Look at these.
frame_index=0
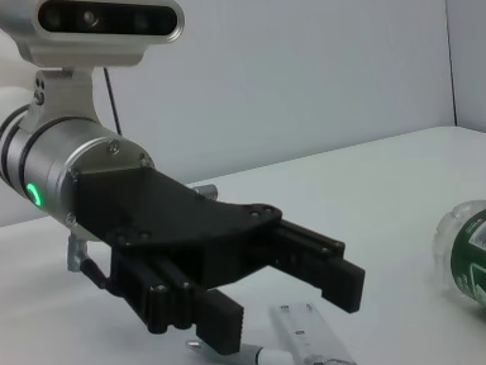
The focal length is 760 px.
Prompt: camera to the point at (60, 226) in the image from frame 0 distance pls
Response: 77.6cm.

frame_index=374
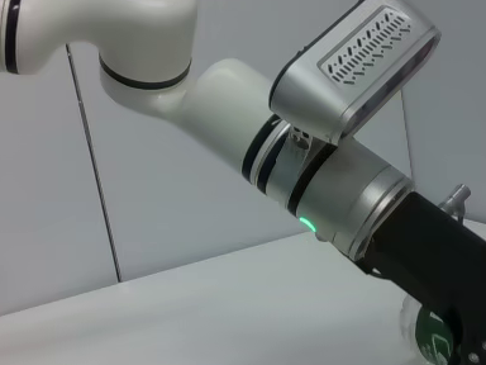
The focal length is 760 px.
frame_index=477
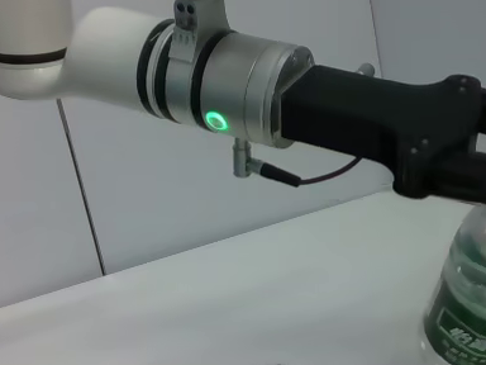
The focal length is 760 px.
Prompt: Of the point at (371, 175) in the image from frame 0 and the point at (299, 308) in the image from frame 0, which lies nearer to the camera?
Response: The point at (299, 308) in the image from frame 0.

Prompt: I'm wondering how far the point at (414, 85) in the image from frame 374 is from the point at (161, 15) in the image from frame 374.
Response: 59.1cm.

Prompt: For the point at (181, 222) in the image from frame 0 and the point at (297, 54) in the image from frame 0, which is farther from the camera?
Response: The point at (297, 54) in the image from frame 0.

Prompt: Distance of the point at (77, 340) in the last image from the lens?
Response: 70.6cm.

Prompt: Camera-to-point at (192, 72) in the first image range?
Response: 83.9cm.

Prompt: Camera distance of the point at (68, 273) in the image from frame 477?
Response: 89.0cm.

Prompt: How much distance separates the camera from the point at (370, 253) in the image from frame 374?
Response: 40.7cm.

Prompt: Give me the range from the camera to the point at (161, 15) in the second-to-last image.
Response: 43.4cm.

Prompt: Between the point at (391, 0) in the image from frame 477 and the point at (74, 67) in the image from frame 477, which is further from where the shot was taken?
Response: The point at (391, 0) in the image from frame 477.

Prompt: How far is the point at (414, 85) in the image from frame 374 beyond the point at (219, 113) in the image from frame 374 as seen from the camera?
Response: 51.6cm.

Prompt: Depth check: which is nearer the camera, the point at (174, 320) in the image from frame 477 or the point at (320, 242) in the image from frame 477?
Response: The point at (174, 320) in the image from frame 477.

